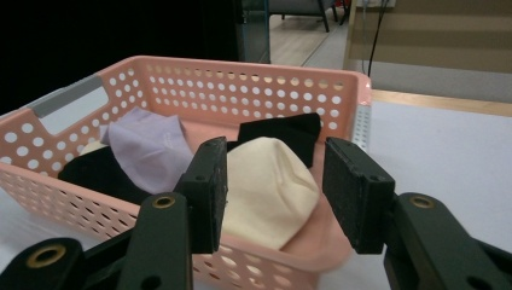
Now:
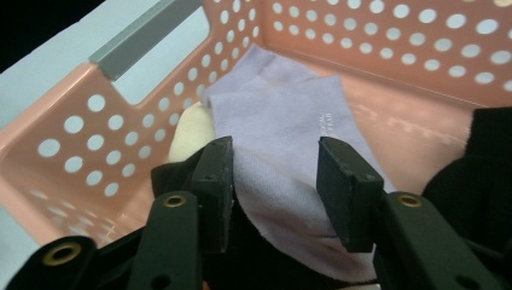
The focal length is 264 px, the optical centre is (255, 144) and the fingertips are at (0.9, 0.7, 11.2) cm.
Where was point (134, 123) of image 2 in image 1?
[51, 145]
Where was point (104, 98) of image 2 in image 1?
[33, 126]
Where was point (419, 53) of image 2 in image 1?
[229, 106]
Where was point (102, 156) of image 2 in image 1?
[25, 161]
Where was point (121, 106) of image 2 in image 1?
[43, 133]
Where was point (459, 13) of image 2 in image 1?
[244, 85]
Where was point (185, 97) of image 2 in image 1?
[89, 136]
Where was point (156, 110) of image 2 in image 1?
[67, 140]
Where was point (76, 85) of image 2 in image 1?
[16, 116]
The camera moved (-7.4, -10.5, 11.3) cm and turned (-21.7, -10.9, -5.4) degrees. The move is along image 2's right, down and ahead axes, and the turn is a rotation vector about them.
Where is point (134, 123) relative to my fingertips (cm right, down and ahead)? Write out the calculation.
In image 1: (51, 145)
Lens distortion: small
Without the rotation = (51, 145) rotated by (21.7, 10.9, 5.4) degrees = (115, 29)
Parallax in y = 29 - 123 = -94 px
Pixels from centre = 29 - 144 = -115 px
Depth = (focal length * move down - pixels from centre * move ahead) / parallax = (264 * (-10.5) - (-115) * 11.3) / (-94) = (-2772 - (-1299.5)) / (-94) = -1472.5 / (-94) = 15.7 cm
Right of the camera = (x - centre x) * depth / focal length = (134 - 255) * 15.7 / 264 = -7.2 cm
Down from the camera = (y - centre y) * depth / focal length = (123 - 144) * 15.7 / 264 = -1.2 cm
Offset = (right, down, depth) - fingertips = (-7.2, -1.2, 15.7) - (0.9, 0.7, 11.2) = (-8.1, -1.9, 4.5) cm
Between the fingers? no
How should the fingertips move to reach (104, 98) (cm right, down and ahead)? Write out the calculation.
In image 1: (33, 126)
Lens distortion: small
Without the rotation = (33, 126) rotated by (21.7, 10.9, 5.4) degrees = (96, 8)
Parallax in y = 8 - 98 = -90 px
Pixels from centre = 8 - 144 = -136 px
Depth = (focal length * move down - pixels from centre * move ahead) / parallax = (264 * (-10.5) - (-136) * 11.3) / (-90) = (-2772 - (-1536.8)) / (-90) = -1235.2 / (-90) = 13.7 cm
Right of the camera = (x - centre x) * depth / focal length = (104 - 255) * 13.7 / 264 = -7.8 cm
Down from the camera = (y - centre y) * depth / focal length = (98 - 144) * 13.7 / 264 = -2.4 cm
Offset = (right, down, depth) - fingertips = (-7.8, -2.4, 13.7) - (0.9, 0.7, 11.2) = (-8.7, -3.1, 2.5) cm
Between the fingers? no
